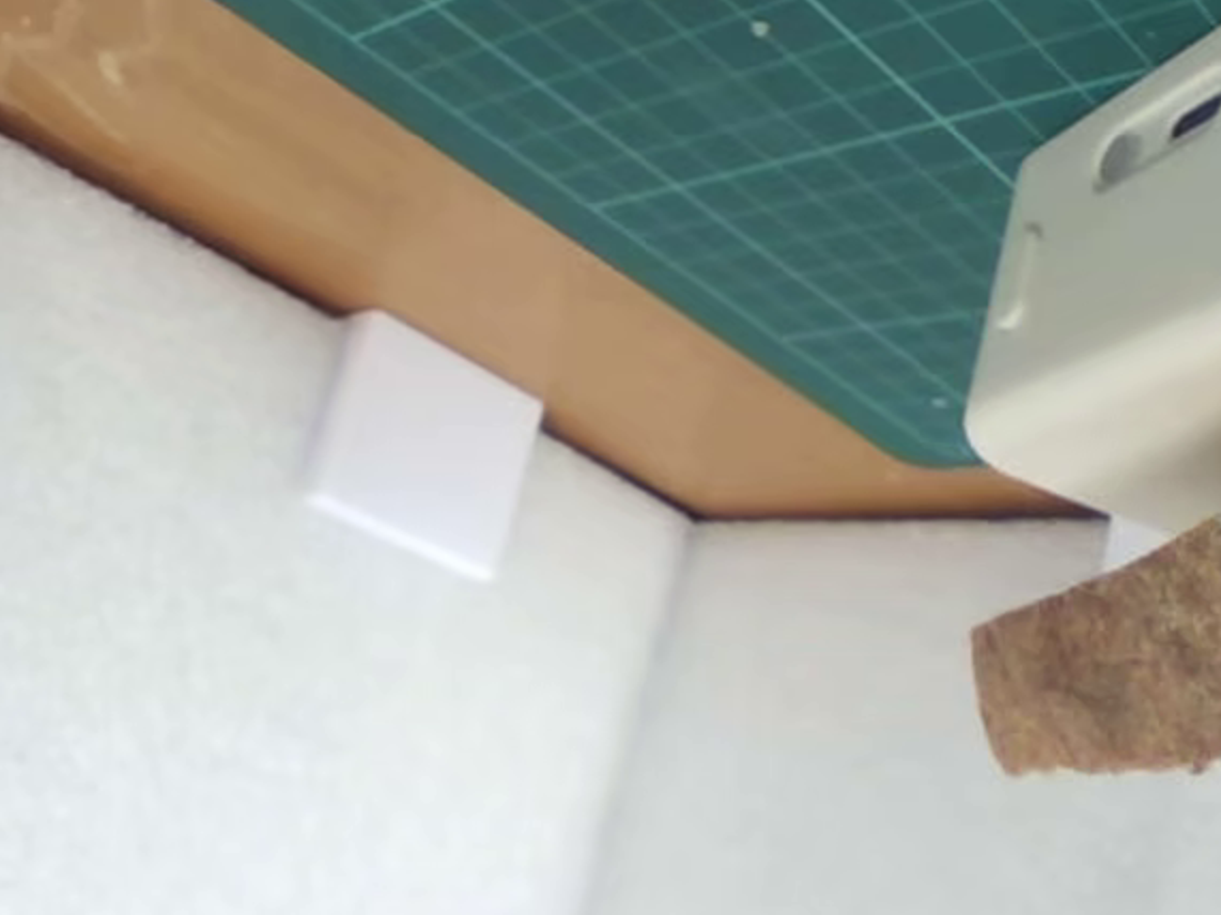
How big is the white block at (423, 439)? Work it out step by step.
Physical size ≈ 6.4 cm
Edge pixels: (391, 538), (452, 354)
Size in the image = sqrt((452 - 391)^2 + (538 - 354)^2) = 194 px
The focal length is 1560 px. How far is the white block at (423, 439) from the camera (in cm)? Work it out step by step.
Depth = focal length * physical size / size in the image = 1560 * 6.4 / 194 = 51.5 cm
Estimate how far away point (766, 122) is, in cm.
32.6
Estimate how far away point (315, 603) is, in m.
0.488
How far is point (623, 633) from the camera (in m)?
0.573
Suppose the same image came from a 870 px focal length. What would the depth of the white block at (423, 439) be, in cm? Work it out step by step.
Depth = focal length * physical size / size in the image = 870 * 6.4 / 194 = 28.7 cm
